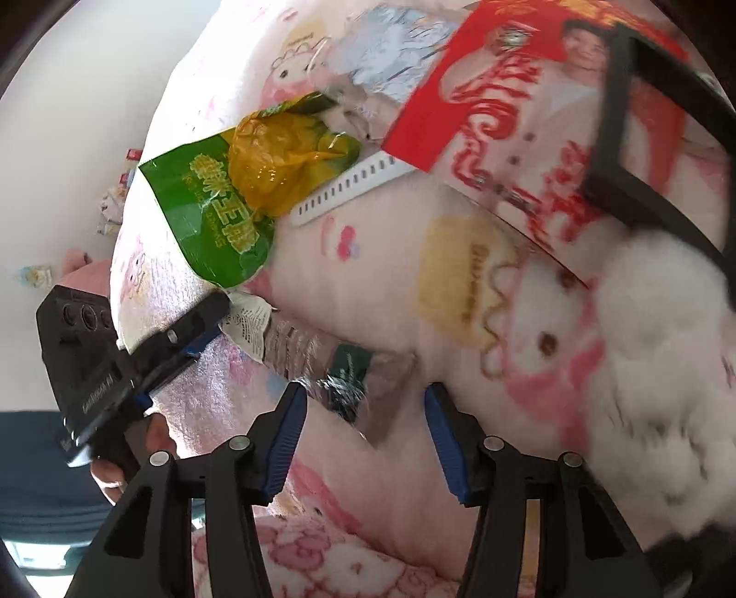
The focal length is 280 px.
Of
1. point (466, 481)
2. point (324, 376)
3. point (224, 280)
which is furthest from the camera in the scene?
point (224, 280)

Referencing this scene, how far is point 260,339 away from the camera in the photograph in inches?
5.86

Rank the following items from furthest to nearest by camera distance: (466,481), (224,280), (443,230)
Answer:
1. (224,280)
2. (443,230)
3. (466,481)

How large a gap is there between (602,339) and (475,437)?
0.051 metres

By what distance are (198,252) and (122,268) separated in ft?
1.006

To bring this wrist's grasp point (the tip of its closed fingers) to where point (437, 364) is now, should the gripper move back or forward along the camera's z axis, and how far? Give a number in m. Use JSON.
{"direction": "back", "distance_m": 0.031}

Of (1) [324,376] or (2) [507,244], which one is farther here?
(1) [324,376]

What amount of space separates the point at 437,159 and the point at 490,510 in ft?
0.346

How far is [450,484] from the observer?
74mm

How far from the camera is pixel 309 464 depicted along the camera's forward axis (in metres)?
0.144

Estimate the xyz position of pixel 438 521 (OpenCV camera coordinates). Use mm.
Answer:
(33, 92, 98)

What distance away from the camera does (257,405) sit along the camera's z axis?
0.554 ft

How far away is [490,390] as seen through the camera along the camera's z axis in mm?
87

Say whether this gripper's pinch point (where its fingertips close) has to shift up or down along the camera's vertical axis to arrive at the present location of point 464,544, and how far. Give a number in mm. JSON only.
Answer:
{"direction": "down", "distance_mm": 68}

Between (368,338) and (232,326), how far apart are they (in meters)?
0.097

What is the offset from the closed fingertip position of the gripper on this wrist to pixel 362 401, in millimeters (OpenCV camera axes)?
(-2, -1, -17)

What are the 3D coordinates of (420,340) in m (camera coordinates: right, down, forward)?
(0.020, 0.009, 0.102)

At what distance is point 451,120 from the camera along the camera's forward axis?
0.079 metres

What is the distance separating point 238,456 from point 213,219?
0.131 metres

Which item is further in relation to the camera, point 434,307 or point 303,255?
point 303,255

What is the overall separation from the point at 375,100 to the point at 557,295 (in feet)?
0.353

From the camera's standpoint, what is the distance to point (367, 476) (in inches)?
4.69

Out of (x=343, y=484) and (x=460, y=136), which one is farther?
(x=343, y=484)

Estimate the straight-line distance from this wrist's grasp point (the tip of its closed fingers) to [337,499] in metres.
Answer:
0.069

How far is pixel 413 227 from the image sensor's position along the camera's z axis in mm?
102

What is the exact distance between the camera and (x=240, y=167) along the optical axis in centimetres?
13.5

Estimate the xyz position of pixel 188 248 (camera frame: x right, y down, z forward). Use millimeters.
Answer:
(-99, -37, 135)
